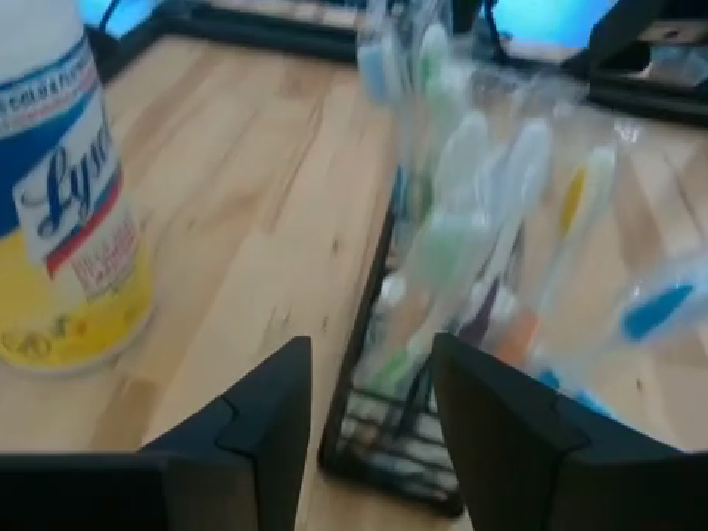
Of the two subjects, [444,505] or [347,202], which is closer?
[444,505]

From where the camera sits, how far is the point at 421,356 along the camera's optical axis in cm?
18.5

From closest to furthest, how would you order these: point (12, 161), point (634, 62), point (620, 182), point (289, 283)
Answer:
point (12, 161) < point (634, 62) < point (289, 283) < point (620, 182)

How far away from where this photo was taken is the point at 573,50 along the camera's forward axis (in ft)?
2.239

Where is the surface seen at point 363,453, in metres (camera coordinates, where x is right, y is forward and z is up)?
(0.005, 0.242, -0.096)

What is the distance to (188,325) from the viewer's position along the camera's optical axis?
31.8cm

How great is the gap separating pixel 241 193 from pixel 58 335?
203mm

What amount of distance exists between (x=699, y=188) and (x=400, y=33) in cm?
44.9

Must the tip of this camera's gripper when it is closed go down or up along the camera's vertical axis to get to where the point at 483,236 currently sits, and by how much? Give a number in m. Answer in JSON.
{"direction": "up", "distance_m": 0.029}

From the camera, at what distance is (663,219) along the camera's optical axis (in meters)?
0.458

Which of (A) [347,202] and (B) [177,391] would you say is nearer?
(B) [177,391]

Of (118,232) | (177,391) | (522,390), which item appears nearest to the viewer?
(522,390)

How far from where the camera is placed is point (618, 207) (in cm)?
46.2

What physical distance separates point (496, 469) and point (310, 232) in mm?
328

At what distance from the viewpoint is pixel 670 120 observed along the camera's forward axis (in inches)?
23.22

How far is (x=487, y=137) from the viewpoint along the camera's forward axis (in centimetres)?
16.0

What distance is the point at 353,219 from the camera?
41.0 cm

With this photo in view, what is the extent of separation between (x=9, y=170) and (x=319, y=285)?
212 mm

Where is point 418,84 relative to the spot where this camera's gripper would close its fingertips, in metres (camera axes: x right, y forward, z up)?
(0.021, 0.093, 0.096)

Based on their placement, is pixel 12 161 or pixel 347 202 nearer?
pixel 12 161

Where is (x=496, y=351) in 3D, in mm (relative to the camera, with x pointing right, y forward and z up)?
(55, 187, -34)

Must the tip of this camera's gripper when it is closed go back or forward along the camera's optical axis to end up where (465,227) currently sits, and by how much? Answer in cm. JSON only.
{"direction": "forward", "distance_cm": 4.6}

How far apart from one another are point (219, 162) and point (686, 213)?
44.8 centimetres

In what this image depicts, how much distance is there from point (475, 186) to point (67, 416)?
0.258 m

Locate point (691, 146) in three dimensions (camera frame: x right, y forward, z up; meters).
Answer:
(0.383, 0.557, 0.135)

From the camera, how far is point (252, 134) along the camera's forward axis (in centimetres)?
48.0

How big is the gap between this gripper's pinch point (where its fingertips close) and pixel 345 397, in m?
0.095
